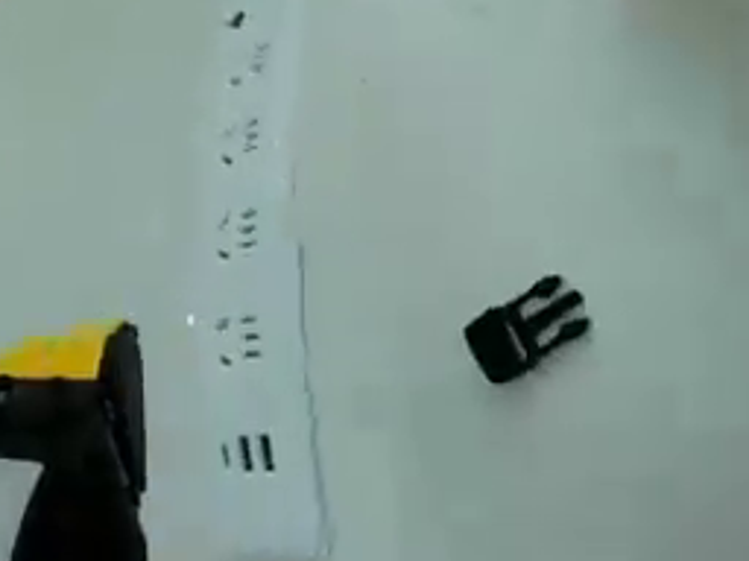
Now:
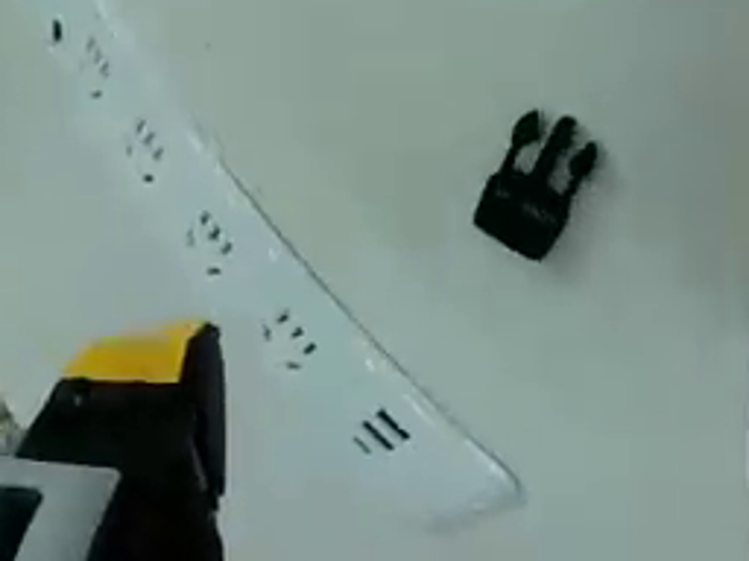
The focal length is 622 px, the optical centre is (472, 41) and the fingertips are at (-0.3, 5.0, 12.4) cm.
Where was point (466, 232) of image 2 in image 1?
[453, 336]
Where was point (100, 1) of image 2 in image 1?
[289, 24]
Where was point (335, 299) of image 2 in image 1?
[302, 328]
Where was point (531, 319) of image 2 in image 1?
[454, 427]
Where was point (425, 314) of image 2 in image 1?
[371, 379]
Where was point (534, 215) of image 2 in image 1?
[517, 347]
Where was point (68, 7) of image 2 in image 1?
[261, 11]
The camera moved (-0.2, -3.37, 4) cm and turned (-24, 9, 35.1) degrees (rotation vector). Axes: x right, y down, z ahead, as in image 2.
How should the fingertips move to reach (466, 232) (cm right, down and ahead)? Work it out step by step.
In image 1: (453, 336)
Lens distortion: too large to triangulate
Estimated depth ≈ 14.3 cm
Right of the camera = (x - centre x) × depth / focal length = (466 - 472) × 14.3 / 622 = -0.1 cm
Down from the camera = (y - centre y) × depth / focal length = (232 - 41) × 14.3 / 622 = 4.4 cm
From the fingertips = (right, down, depth) - fingertips = (-0.1, 4.4, 14.3) - (-0.3, 5.0, 12.4) = (0.2, -0.6, 1.9) cm
Between the fingers? no
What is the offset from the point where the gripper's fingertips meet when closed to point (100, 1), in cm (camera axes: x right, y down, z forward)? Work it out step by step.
In image 1: (289, 24)
Lens distortion: too large to triangulate
Estimated depth ≈ 20.3 cm
Right of the camera ≈ -14.0 cm
Down from the camera ≈ -1.5 cm
From the fingertips = (right, down, depth) - fingertips = (-14.0, -1.5, 20.3) - (-0.3, 5.0, 12.4) = (-13.7, -6.5, 7.9) cm
Between the fingers? no
